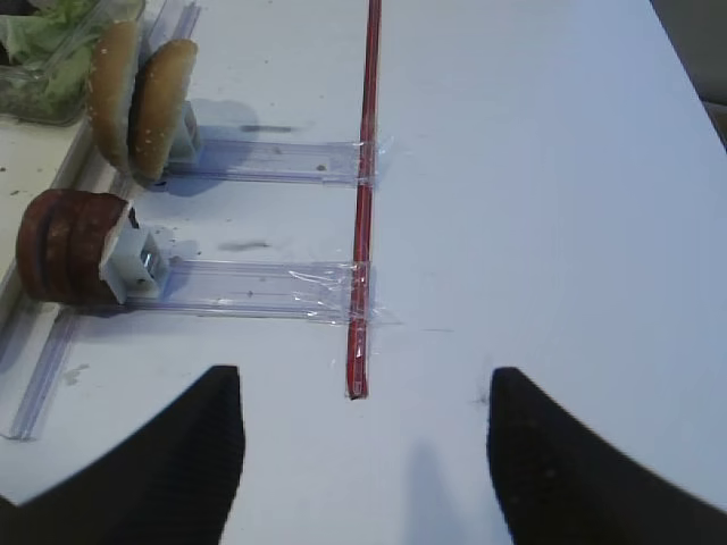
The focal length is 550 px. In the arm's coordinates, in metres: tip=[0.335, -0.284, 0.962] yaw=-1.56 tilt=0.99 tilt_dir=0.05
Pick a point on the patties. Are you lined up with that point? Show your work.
Patties: pixel (68, 246)
Going straight down, the gripper lands at: (382, 521)
Error right in the picture ≈ -0.135 m
Error up in the picture ≈ 0.103 m
Picture right, in the arm's axes = (cos(yaw), sin(yaw)) = (cos(-1.56), sin(-1.56)) = (0.011, -1.000)
Picture up, in the arm's axes = (-sin(yaw), cos(yaw)) = (1.000, 0.011)
Move = error right · picture right + error up · picture up = -0.135 · (0.011, -1.000) + 0.103 · (1.000, 0.011) = (0.102, 0.136) m
Goal = tip + move = (0.335, -0.284) + (0.102, 0.136) = (0.437, -0.148) m
Length of the move = √(0.102² + 0.136²) = 0.170 m
Lined up (within 0.02 m)? 0.170 ≥ 0.02, so no
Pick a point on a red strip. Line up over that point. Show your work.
Red strip: pixel (366, 193)
Going straight down, the gripper lands at: (382, 521)
Error right in the picture ≈ -0.007 m
Error up in the picture ≈ 0.180 m
Picture right, in the arm's axes = (cos(yaw), sin(yaw)) = (cos(-1.56), sin(-1.56)) = (0.011, -1.000)
Picture up, in the arm's axes = (-sin(yaw), cos(yaw)) = (1.000, 0.011)
Move = error right · picture right + error up · picture up = -0.007 · (0.011, -1.000) + 0.180 · (1.000, 0.011) = (0.180, 0.009) m
Goal = tip + move = (0.335, -0.284) + (0.180, 0.009) = (0.515, -0.275) m
Length of the move = √(0.180² + 0.009²) = 0.180 m
Lined up before the move (within 0.02 m)? 0.180 ≥ 0.02, so no
